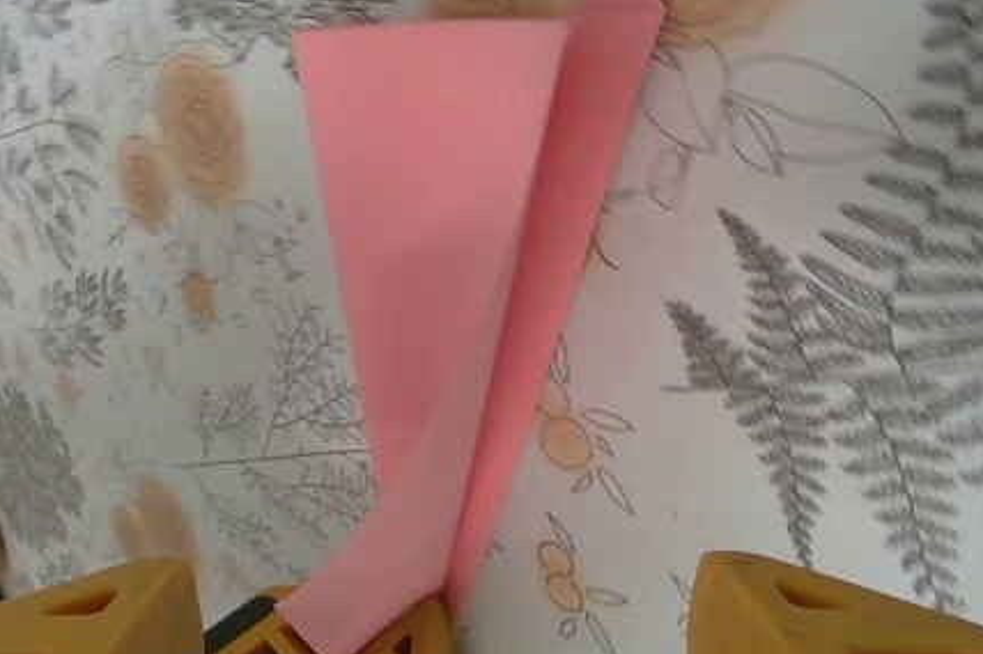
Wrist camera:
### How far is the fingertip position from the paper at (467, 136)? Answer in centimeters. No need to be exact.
9 cm

